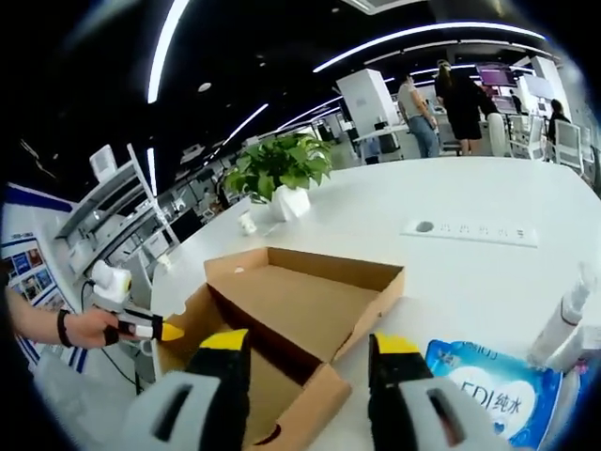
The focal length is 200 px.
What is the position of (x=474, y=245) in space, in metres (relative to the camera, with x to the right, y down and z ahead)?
(0.281, 0.006, 0.250)

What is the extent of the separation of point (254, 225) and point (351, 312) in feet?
2.25

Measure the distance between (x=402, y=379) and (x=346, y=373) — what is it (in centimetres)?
16.1

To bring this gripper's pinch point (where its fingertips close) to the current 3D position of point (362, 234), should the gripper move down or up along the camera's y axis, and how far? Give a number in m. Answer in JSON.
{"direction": "up", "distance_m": 0.072}

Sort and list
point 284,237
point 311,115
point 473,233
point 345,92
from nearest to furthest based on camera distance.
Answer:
point 473,233, point 284,237, point 345,92, point 311,115

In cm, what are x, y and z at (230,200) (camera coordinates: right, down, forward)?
(-220.4, -116.0, 515.8)

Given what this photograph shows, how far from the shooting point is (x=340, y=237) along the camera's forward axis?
457mm

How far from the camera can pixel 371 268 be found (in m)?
0.26

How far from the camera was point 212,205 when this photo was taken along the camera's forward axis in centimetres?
502.5

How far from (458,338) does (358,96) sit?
5.72m

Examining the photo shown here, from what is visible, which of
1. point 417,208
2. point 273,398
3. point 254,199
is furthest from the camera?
point 254,199

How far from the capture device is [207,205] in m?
5.01

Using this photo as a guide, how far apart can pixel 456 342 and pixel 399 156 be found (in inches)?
169.75

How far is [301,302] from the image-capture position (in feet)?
0.84

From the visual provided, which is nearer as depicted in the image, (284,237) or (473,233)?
(473,233)

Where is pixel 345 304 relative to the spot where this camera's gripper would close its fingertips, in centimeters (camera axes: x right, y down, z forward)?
(3.4, 2.5, 11.3)

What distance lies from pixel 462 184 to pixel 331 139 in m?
5.87

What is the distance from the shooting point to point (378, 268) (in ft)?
0.83

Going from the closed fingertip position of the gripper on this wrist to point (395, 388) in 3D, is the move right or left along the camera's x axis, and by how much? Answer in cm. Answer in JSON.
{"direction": "right", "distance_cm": 2.1}

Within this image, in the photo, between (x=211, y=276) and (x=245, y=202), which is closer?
(x=211, y=276)

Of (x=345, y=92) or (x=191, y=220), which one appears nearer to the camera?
(x=191, y=220)

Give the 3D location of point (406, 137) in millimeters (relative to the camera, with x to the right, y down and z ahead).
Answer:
(1464, -1578, 2431)

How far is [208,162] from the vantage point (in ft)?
17.25

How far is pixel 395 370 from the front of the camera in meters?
0.07

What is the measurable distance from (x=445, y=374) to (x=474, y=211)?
14.22 inches

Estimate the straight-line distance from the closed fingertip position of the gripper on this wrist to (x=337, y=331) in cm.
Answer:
7.3

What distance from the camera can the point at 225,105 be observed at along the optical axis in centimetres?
329.6
